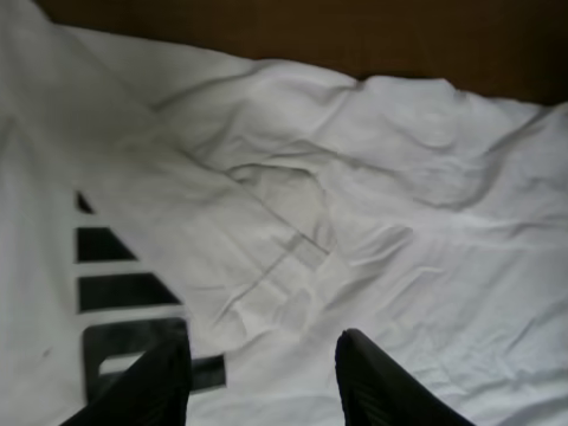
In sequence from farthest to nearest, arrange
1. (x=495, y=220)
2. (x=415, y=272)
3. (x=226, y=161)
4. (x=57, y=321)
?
(x=495, y=220) → (x=415, y=272) → (x=226, y=161) → (x=57, y=321)

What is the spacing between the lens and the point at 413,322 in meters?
0.305

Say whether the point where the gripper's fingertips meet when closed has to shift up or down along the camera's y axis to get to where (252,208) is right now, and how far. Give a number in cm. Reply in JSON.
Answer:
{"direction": "up", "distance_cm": 3.7}

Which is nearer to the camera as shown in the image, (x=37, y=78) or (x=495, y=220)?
(x=37, y=78)

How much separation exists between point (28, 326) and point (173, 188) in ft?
0.379

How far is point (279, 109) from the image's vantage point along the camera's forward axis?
11.23 inches

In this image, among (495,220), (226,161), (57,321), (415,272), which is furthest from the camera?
(495,220)

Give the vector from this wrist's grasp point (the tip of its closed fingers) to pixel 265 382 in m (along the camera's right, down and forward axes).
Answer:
(-0.007, 0.079, 0.160)

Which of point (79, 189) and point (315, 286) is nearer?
point (79, 189)

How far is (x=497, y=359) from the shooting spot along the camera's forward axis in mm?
331

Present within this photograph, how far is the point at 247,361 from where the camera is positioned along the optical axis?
0.253 m

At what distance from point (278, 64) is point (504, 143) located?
226 millimetres

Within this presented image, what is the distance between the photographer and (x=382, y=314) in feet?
0.973

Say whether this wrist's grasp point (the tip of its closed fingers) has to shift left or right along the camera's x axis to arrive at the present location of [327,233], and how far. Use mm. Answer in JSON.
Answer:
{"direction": "right", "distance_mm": 37}

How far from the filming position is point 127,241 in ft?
0.773

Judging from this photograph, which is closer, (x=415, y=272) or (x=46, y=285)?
(x=46, y=285)

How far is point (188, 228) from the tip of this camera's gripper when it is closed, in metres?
0.167

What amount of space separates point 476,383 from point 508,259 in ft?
0.364

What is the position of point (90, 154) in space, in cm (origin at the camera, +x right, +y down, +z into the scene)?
(-12.1, -3.7, 23.4)

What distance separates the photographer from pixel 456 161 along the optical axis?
0.335 metres

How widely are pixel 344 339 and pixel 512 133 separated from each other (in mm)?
360

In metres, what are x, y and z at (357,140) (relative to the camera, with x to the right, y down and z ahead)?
(0.057, -0.057, 0.305)

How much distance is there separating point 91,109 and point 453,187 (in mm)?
285

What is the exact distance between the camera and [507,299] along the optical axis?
343 millimetres

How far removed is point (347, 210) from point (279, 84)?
10.7 cm

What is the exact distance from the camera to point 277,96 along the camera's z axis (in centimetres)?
28.6

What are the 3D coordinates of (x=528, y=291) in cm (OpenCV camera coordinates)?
(21.9, 7.1, 35.3)
